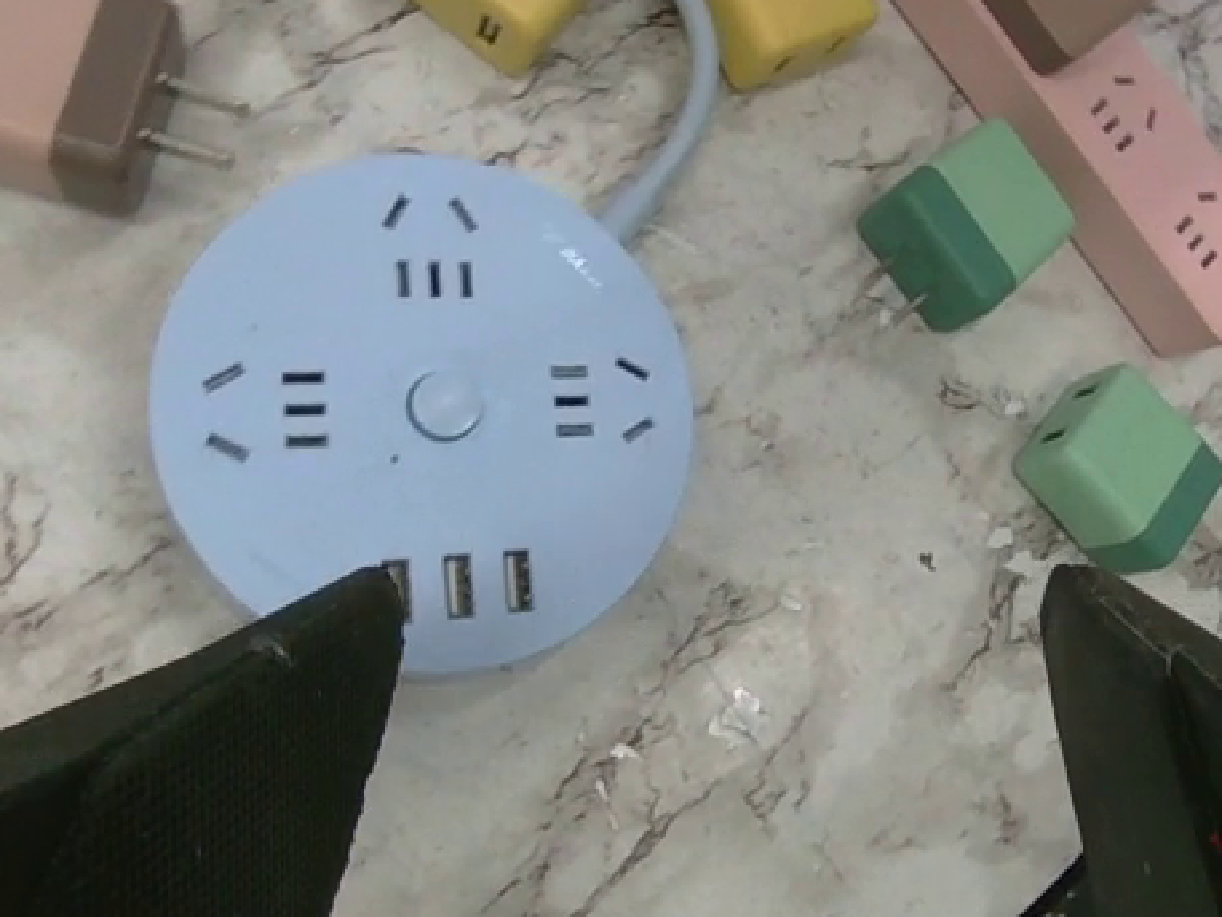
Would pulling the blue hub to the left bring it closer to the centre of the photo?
no
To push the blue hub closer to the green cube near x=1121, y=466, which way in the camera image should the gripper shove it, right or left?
right
